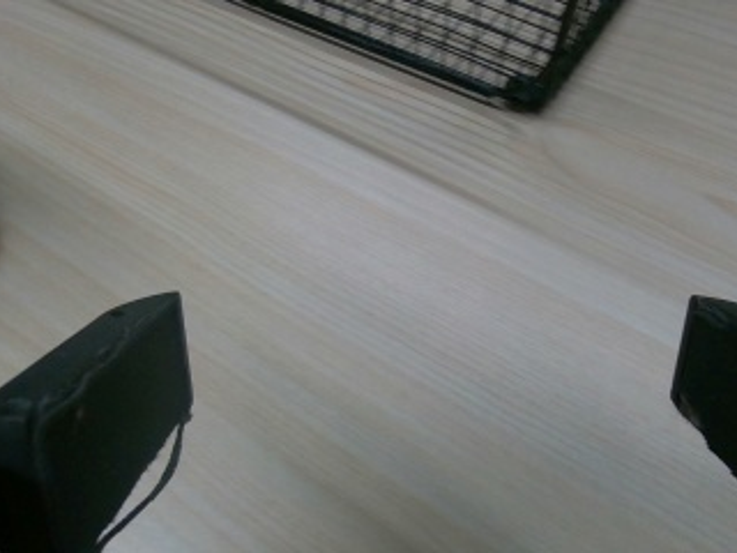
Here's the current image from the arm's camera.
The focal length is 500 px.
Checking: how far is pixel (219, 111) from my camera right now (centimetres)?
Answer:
21.9 cm
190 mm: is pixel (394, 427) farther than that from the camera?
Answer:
no
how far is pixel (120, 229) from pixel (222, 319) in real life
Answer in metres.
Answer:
0.058 m
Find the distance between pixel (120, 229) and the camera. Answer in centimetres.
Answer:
18.8 cm
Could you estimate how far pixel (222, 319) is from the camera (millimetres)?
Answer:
167 mm
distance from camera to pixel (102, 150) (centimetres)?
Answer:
21.0 cm
